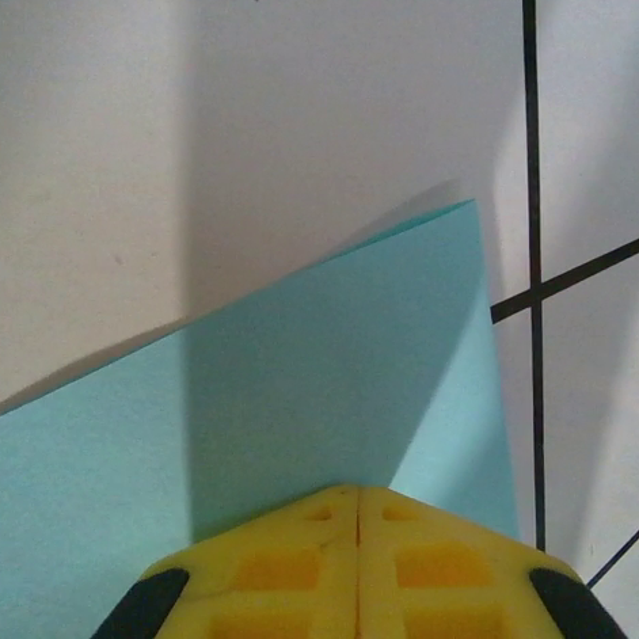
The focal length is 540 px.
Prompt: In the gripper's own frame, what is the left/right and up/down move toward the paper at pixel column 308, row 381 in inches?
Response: 0.3 to the left and 1.0 up

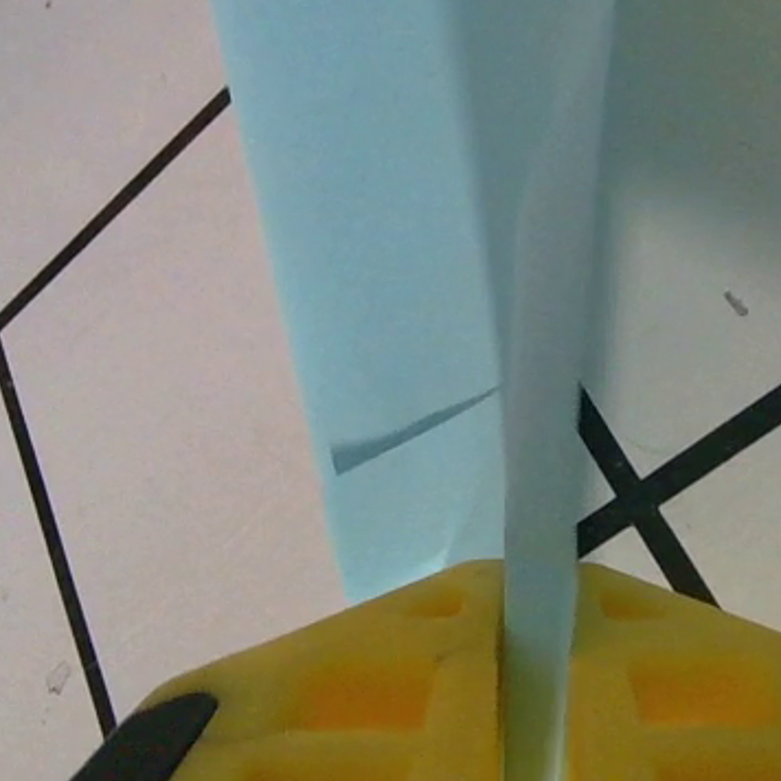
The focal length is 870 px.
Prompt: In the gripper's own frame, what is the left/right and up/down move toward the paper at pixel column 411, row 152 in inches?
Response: 0.7 to the left and 1.2 up

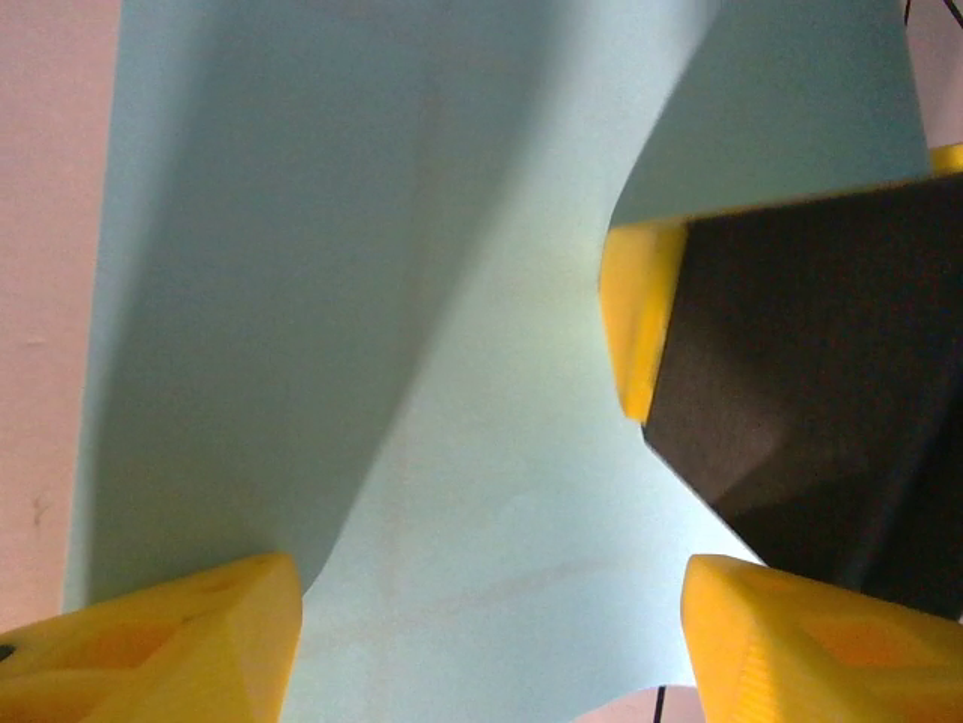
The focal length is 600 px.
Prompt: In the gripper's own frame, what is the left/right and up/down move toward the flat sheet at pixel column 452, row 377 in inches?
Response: 0.3 to the left and 0.9 up

